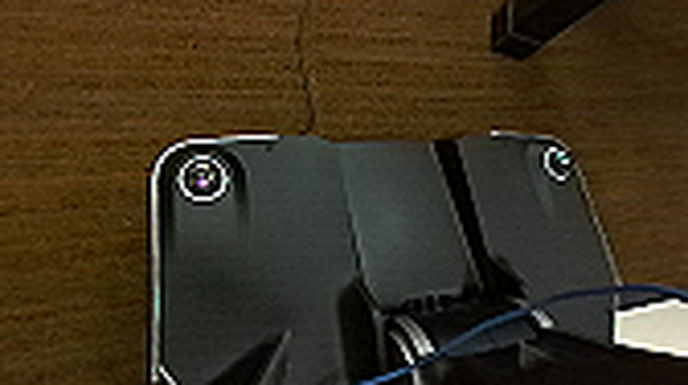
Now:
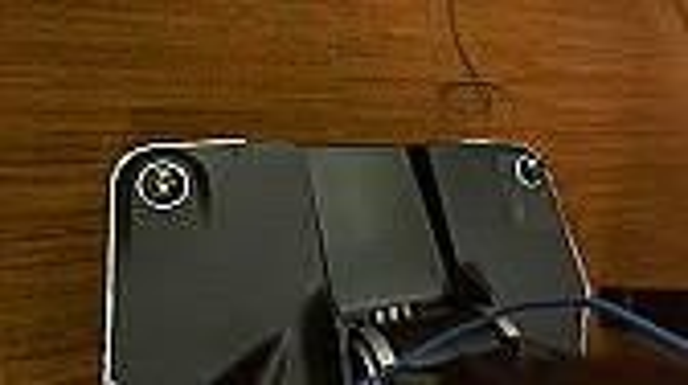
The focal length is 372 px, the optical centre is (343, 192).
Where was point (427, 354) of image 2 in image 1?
[464, 344]
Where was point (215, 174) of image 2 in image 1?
[251, 169]
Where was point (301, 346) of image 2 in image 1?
[338, 334]
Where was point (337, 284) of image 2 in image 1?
[370, 276]
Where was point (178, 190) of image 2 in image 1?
[216, 184]
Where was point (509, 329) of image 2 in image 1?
[545, 321]
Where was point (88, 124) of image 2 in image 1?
[121, 121]
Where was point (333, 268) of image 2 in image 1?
[366, 260]
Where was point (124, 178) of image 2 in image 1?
[165, 173]
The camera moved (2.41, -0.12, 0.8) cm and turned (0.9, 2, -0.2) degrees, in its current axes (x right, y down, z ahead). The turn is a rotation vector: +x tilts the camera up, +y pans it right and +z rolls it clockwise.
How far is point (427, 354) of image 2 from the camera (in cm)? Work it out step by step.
Match in image 1: (464, 344)
Lens distortion: small
Corrected for the turn = (464, 344) rotated by (-0.9, -2, 0.2) degrees = (450, 350)
Disparity in x = 450 - 427 = 23 px
Pixels from centre = 450 - 343 = 107 px
Depth = (focal length × move right - pixels from centre × move ahead) / disparity = (372 × 2.41 - 107 × 0.8) / 23 = (896.52 - 85.6) / 23 = 810.92 / 23 = 35.3 cm
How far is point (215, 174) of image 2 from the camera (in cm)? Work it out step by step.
Match in image 1: (251, 169)
Lens distortion: small
Corrected for the turn = (251, 169) rotated by (-0.9, -2, 0.2) degrees = (237, 174)
Disparity in x = 237 - 215 = 22 px
Pixels from centre = 237 - 343 = -106 px
Depth = (focal length × move right - pixels from centre × move ahead) / disparity = (372 × 2.41 - (-106) × 0.8) / 22 = (896.52 - (-84.8)) / 22 = 981.32 / 22 = 44.6 cm
